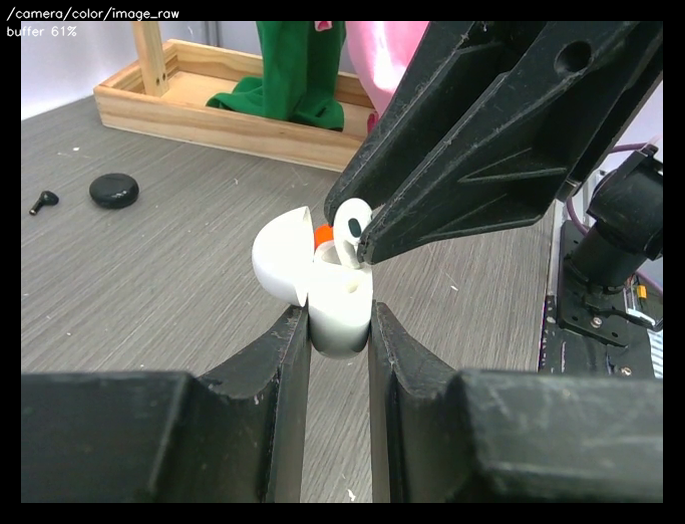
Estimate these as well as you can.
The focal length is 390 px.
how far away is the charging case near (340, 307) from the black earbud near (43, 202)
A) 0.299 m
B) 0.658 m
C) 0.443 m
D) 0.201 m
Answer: C
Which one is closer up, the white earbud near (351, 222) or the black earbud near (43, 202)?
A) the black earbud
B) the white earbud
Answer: B
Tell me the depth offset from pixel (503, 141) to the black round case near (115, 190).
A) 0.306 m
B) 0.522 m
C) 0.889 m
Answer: A
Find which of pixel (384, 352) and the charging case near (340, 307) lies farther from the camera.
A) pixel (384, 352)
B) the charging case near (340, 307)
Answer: B
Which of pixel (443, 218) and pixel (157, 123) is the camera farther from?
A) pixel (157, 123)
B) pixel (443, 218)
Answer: A
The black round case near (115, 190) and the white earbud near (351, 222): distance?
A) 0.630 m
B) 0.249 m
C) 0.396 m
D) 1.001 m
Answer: C
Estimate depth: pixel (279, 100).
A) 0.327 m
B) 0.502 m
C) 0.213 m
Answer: B
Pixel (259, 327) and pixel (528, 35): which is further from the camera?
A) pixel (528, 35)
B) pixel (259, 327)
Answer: B
